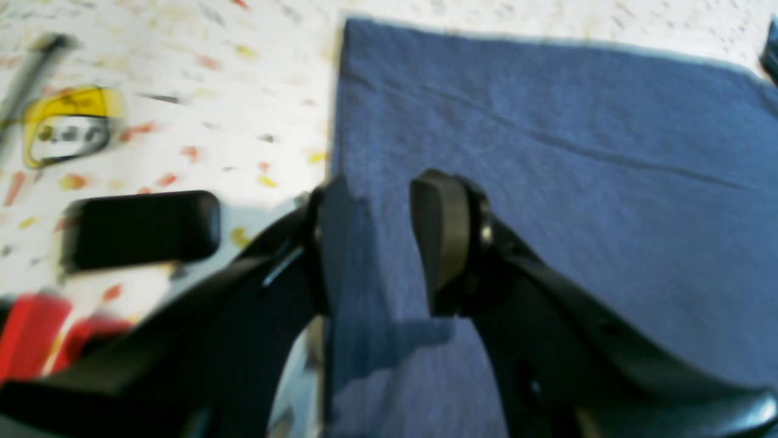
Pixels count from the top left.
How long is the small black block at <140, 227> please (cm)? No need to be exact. ~8 cm
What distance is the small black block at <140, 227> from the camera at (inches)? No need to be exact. ~7 in
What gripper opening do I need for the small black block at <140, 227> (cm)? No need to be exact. ~4 cm
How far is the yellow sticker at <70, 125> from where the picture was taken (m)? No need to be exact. ~0.19 m
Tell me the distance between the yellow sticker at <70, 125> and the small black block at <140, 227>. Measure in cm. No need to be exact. ~8 cm
